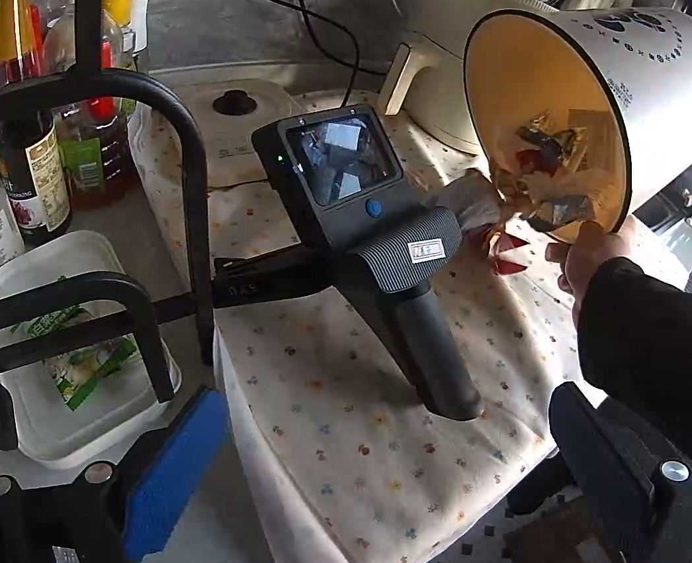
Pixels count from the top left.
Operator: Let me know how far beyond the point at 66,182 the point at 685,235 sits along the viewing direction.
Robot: approximately 314 millimeters
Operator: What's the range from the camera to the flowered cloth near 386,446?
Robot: approximately 255 millimeters
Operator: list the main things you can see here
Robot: A handheld device with a screen, a patterned cloth, a tipped bin with wrappers, a white plastic tub with a green packet, some bottles, a person's hand and black gripper parts with blue pads.
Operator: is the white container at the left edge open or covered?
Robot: open, no lid on
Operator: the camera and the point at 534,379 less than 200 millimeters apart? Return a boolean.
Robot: false
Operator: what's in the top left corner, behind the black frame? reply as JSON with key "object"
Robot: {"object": "bottles"}
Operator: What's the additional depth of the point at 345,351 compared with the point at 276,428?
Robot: approximately 51 millimeters
